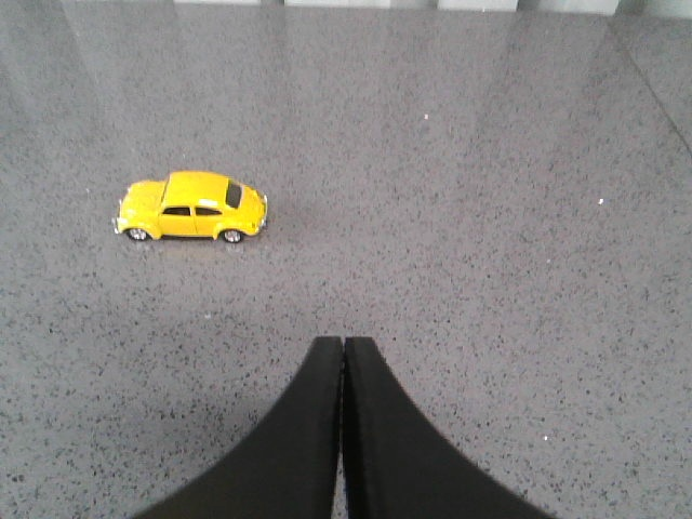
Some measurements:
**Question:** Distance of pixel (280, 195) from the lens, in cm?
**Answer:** ~43.7 centimetres

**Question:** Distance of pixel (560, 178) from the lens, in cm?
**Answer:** ~46.0 centimetres

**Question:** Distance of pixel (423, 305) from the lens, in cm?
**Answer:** ~37.3 centimetres

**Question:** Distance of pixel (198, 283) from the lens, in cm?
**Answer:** ~37.8 centimetres

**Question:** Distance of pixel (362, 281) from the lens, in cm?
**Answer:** ~38.4 centimetres

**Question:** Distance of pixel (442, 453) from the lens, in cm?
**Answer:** ~7.2 centimetres

